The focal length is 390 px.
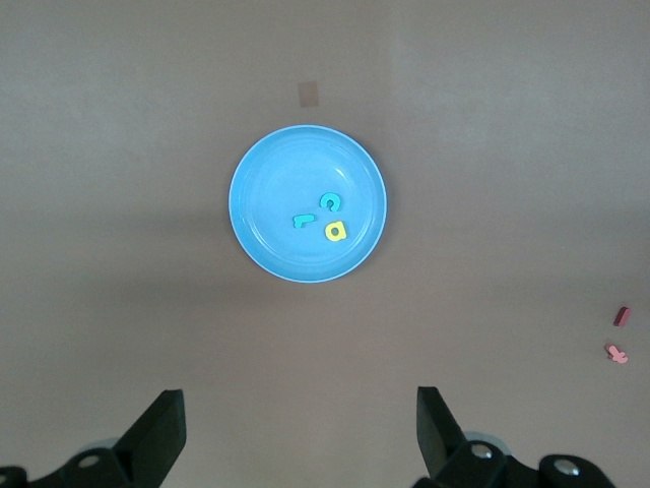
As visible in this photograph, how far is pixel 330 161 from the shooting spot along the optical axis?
19.46 inches

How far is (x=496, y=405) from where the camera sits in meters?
0.574

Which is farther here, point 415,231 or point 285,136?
point 415,231

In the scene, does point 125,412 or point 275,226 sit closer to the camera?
point 275,226

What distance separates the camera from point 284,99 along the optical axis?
0.484 meters

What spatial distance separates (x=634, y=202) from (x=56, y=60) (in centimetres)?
75.0

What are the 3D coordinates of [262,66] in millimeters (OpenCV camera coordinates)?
(-80, -221, 476)

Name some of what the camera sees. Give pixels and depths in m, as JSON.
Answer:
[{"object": "blue plate", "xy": [269, 194], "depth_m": 0.504}]

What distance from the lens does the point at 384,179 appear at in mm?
504

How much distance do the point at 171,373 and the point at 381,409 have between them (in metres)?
0.314

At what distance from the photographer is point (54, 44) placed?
475mm

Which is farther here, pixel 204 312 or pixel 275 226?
pixel 204 312

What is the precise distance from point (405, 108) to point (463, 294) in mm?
257

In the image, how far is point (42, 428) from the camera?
60.0 cm

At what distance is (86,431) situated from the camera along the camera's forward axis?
0.600 m

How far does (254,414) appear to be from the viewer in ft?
1.924

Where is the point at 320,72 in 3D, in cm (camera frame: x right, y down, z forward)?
(-0.9, -21.3, 47.6)

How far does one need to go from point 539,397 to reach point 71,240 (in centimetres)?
69.8
